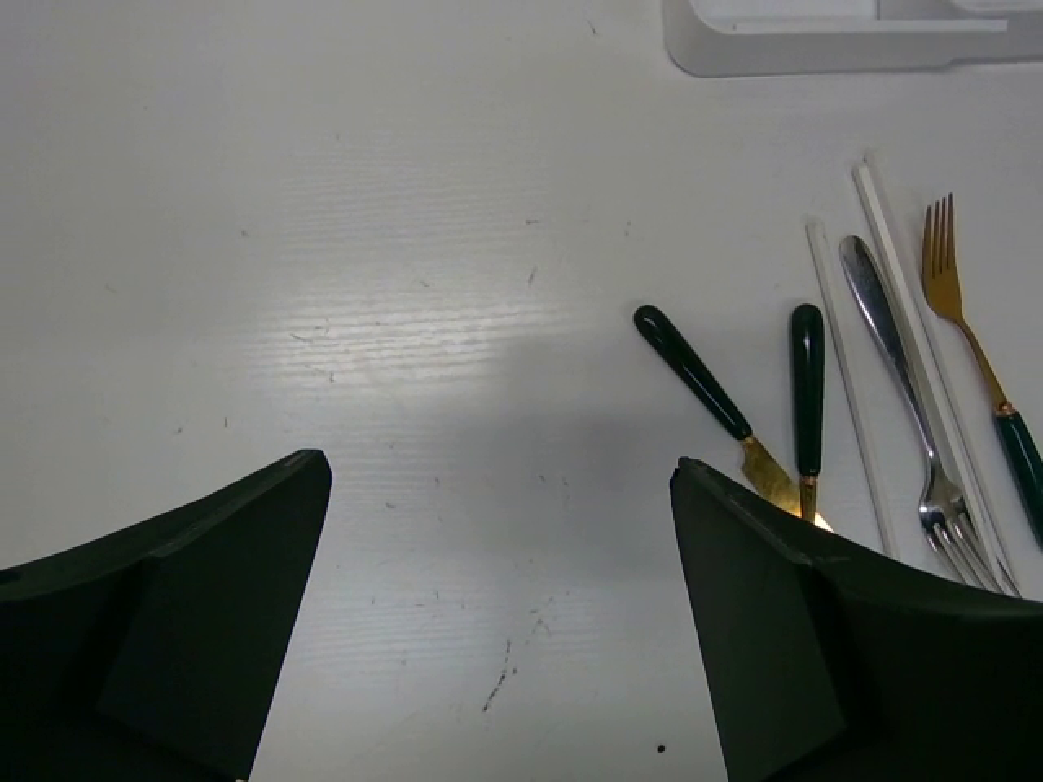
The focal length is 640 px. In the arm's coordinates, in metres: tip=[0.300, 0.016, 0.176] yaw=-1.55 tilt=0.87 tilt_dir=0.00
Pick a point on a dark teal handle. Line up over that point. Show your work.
Dark teal handle: at (1022, 456)
Where the gripper would land: (503, 426)
Error right in the image ≈ 0.255 m
Error up in the image ≈ -0.013 m
Image right, in the arm's axes = (cos(yaw), sin(yaw)) = (cos(-1.55), sin(-1.55)) = (0.021, -1.000)
Image up, in the arm's axes = (-sin(yaw), cos(yaw)) = (1.000, 0.021)
Move = error right × image right + error up × image up = 0.255 × (0.021, -1.000) + (-0.013) × (1.000, 0.021) = (-0.008, -0.255) m
Goal = tip + move = (0.300, 0.016) + (-0.008, -0.255) = (0.292, -0.239) m
Length of the move = √((-0.008)² + (-0.255)²) = 0.255 m
Lined up before moving (within 0.02 m)? 0.255 ≥ 0.02, so no
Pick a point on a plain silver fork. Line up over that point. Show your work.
Plain silver fork: at (947, 522)
Where the gripper would land: (503, 426)
Error right in the image ≈ 0.224 m
Error up in the image ≈ -0.048 m
Image right, in the arm's axes = (cos(yaw), sin(yaw)) = (cos(-1.55), sin(-1.55)) = (0.021, -1.000)
Image up, in the arm's axes = (-sin(yaw), cos(yaw)) = (1.000, 0.021)
Move = error right × image right + error up × image up = 0.224 × (0.021, -1.000) + (-0.048) × (1.000, 0.021) = (-0.043, -0.225) m
Goal = tip + move = (0.300, 0.016) + (-0.043, -0.225) = (0.257, -0.209) m
Length of the move = √((-0.043)² + (-0.225)²) = 0.229 m
Lined up before moving (within 0.02 m)? 0.229 ≥ 0.02, so no
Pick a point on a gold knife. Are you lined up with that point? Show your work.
Gold knife: at (761, 471)
Where the gripper would land: (503, 426)
Error right in the image ≈ 0.128 m
Error up in the image ≈ -0.022 m
Image right, in the arm's axes = (cos(yaw), sin(yaw)) = (cos(-1.55), sin(-1.55)) = (0.021, -1.000)
Image up, in the arm's axes = (-sin(yaw), cos(yaw)) = (1.000, 0.021)
Move = error right × image right + error up × image up = 0.128 × (0.021, -1.000) + (-0.022) × (1.000, 0.021) = (-0.019, -0.128) m
Goal = tip + move = (0.300, 0.016) + (-0.019, -0.128) = (0.281, -0.112) m
Length of the move = √((-0.019)² + (-0.128)²) = 0.129 m
Lined up (within 0.02 m)? 0.129 ≥ 0.02, so no
